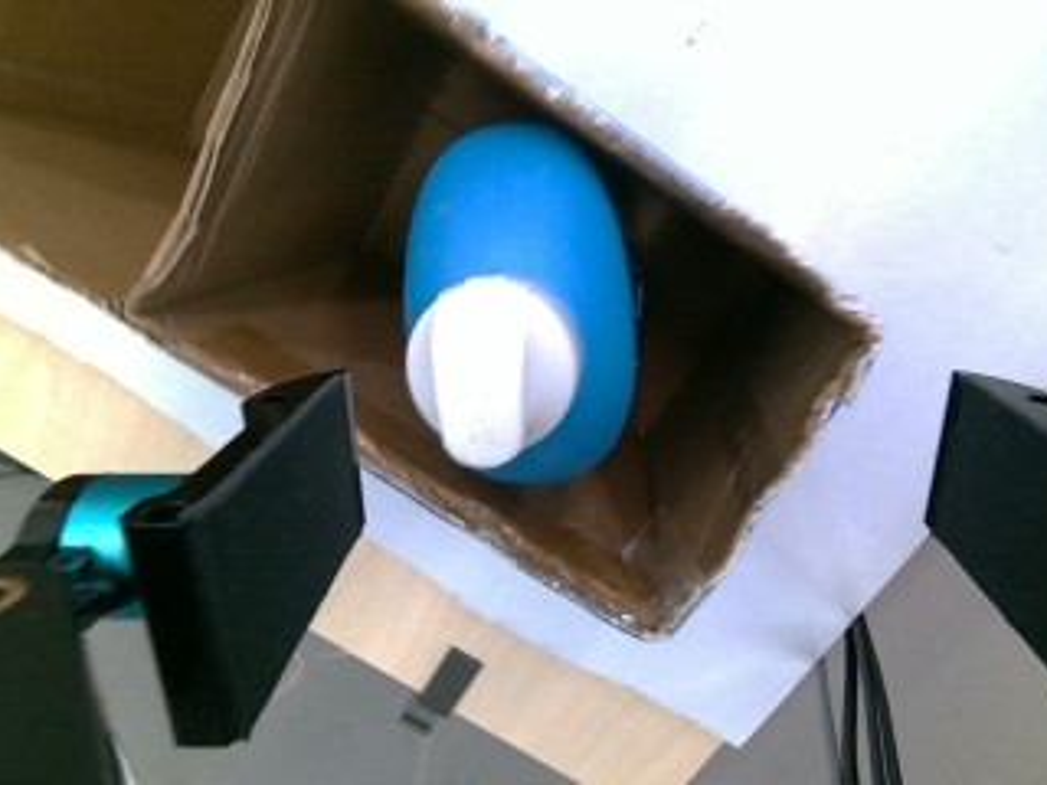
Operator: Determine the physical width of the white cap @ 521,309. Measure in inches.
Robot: Maybe 1.3in.
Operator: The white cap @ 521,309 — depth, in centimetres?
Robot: That's 12.6cm.
